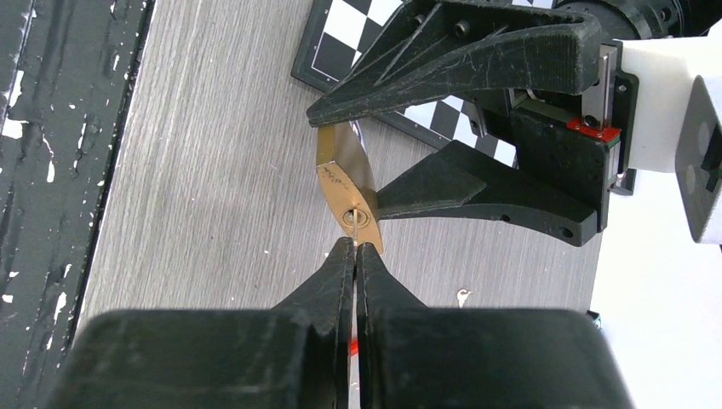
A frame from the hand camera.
Q: Which one's further back, the keyway at column 356, row 218 or the spot at column 25, row 318?
A: spot at column 25, row 318
Q: Which one is more in the foreground, the spot at column 584, row 86 or the spot at column 40, row 72?
A: spot at column 584, row 86
Q: What is the distance between the camera and the spot at column 455, row 55 in centimetres?
A: 13.9
Q: How far back from the lens is the spot at column 660, row 77 in centimetres?
A: 12.7
